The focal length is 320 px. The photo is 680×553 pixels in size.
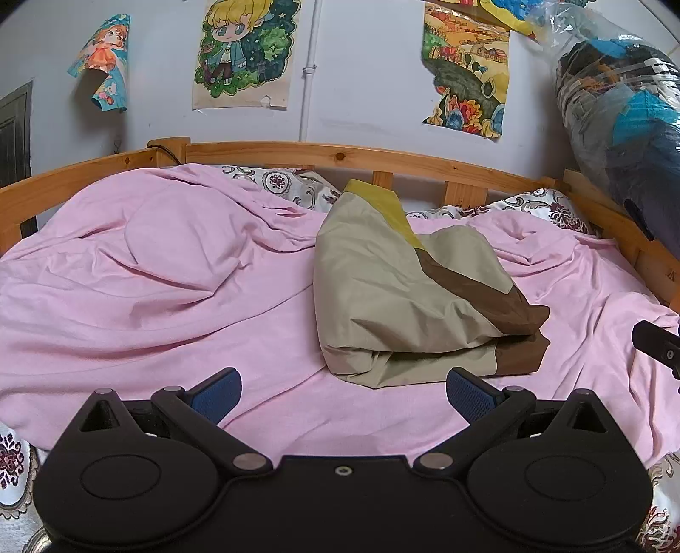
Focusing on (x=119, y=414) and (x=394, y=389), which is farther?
(x=394, y=389)

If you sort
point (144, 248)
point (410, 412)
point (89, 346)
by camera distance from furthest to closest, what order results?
1. point (144, 248)
2. point (410, 412)
3. point (89, 346)

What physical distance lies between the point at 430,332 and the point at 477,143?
0.70 m

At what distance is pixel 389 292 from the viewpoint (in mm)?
312

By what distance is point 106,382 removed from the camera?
18.9cm

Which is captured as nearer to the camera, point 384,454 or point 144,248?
point 384,454

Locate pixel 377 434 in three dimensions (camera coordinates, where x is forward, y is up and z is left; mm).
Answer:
(254, -120, -28)

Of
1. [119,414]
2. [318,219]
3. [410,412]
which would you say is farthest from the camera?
[318,219]

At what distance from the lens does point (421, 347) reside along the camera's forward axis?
1.004ft

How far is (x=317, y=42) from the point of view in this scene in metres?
0.61

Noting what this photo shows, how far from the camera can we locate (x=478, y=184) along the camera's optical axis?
0.74 m

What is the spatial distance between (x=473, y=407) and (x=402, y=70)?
2.709ft

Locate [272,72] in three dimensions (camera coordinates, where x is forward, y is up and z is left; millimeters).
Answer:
(641, 547, 181)

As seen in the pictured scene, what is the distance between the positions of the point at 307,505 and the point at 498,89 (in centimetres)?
97.6

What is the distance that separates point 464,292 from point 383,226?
5.95 inches

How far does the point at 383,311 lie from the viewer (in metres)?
0.29

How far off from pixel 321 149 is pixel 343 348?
0.56 meters

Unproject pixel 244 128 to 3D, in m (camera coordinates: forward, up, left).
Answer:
(0.703, 0.415, 0.254)

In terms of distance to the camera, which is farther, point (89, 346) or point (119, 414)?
point (89, 346)

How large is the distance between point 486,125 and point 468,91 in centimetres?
10.8

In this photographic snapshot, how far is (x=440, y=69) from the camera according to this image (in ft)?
2.16

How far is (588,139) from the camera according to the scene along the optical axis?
1.686 ft

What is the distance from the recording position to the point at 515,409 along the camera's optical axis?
78 millimetres
